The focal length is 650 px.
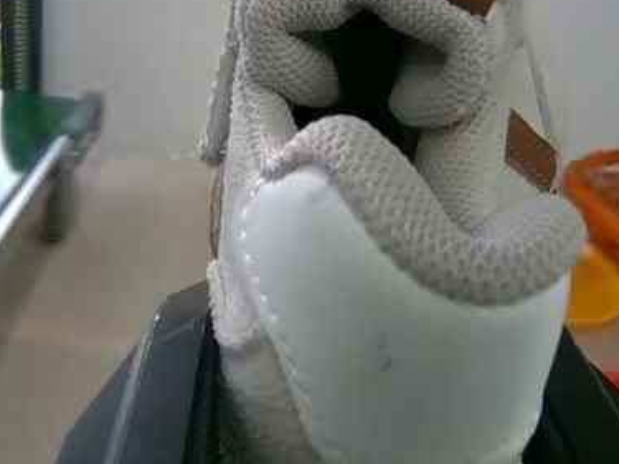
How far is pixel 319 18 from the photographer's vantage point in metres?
0.070

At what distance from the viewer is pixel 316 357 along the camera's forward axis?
0.061m

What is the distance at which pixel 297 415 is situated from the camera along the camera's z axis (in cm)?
6.4

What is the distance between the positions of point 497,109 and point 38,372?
30.6 cm

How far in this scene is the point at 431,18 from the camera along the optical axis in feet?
0.220

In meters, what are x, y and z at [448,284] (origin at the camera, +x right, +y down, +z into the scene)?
(0.012, 0.005, 0.057)

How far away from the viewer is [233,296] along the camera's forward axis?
0.070 meters

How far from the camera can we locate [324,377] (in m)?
0.061

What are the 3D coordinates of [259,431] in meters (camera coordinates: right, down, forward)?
(-0.005, 0.021, 0.068)

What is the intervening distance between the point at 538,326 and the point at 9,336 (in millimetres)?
339

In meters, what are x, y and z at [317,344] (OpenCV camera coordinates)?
(0.001, 0.011, 0.061)

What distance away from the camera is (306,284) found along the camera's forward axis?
0.199ft

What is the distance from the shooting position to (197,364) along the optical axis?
0.069m

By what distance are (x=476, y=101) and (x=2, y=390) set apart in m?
0.300

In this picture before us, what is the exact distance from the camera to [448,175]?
67 mm

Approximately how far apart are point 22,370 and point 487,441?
308 millimetres
